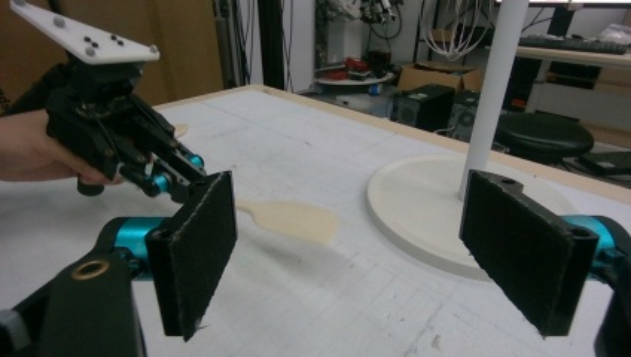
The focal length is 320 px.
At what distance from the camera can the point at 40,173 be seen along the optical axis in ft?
0.969

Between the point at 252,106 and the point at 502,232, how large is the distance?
605mm

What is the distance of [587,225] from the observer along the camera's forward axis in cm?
7.2

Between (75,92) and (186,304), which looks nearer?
(186,304)

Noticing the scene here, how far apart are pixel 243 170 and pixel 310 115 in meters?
0.224

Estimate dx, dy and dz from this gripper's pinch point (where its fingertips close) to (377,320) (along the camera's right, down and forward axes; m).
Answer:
(0.034, 0.094, 0.113)

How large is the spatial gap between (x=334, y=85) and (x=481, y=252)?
3.076 m

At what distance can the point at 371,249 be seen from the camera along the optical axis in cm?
28.8

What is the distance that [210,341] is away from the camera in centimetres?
21.2

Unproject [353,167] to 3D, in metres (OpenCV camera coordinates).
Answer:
(0.048, -0.013, 0.420)

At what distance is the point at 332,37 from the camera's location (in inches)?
123.17

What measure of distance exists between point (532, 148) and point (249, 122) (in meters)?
0.930

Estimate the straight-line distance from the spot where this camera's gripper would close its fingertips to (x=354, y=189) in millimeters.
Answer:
265

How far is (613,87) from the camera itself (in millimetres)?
1603

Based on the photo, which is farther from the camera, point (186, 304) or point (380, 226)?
point (380, 226)

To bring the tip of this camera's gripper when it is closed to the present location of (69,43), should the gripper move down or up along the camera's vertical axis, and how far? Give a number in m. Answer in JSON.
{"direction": "up", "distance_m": 0.099}

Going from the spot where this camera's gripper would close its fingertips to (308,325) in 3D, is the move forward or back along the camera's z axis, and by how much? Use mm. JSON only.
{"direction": "forward", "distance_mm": 110}

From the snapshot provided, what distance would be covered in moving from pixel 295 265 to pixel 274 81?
4.680ft

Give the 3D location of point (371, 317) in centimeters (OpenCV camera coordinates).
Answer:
(3.9, 9.9, 22.7)

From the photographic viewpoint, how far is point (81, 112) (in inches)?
9.78

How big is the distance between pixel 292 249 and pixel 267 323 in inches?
2.98

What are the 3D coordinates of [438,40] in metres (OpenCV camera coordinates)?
(1.105, -1.236, 2.910)

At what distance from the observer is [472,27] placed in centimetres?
261.8

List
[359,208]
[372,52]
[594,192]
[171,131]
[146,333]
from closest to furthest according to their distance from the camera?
[146,333] → [171,131] → [359,208] → [594,192] → [372,52]

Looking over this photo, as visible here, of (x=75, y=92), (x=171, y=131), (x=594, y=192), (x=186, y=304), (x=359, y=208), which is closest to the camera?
(x=186, y=304)

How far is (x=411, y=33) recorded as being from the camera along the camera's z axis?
10.563ft
